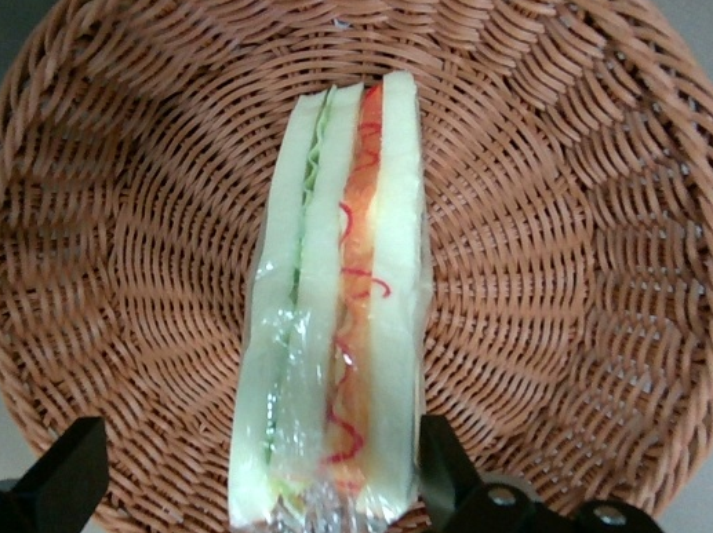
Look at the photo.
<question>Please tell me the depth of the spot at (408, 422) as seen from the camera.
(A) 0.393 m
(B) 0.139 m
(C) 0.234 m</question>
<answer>B</answer>
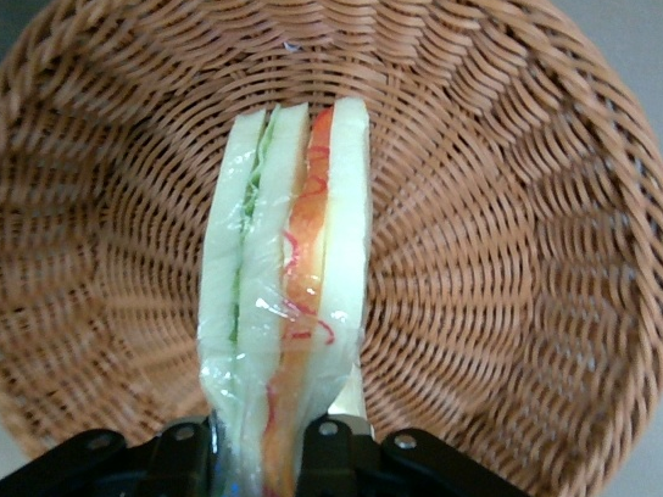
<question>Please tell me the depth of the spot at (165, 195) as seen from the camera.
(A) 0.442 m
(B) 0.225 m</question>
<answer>B</answer>
